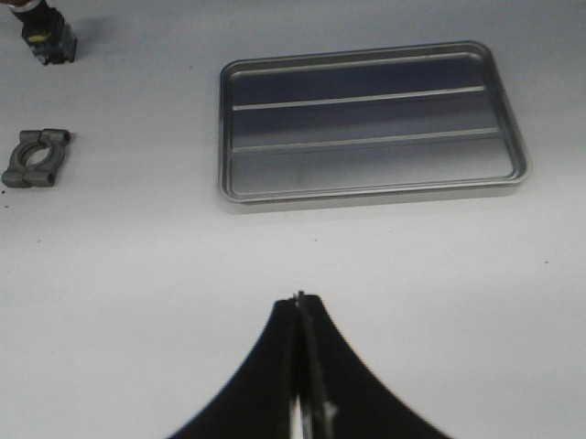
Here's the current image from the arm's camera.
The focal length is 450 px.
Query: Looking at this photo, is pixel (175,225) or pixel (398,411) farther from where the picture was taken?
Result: Pixel (175,225).
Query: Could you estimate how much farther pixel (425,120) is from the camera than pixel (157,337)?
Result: 2.6 inches.
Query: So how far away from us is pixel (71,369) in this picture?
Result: 11.7 inches.
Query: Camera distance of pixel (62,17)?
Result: 16.4 inches.
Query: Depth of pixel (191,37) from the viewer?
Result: 17.2 inches.
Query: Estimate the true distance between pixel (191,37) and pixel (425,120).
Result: 9.3 inches.
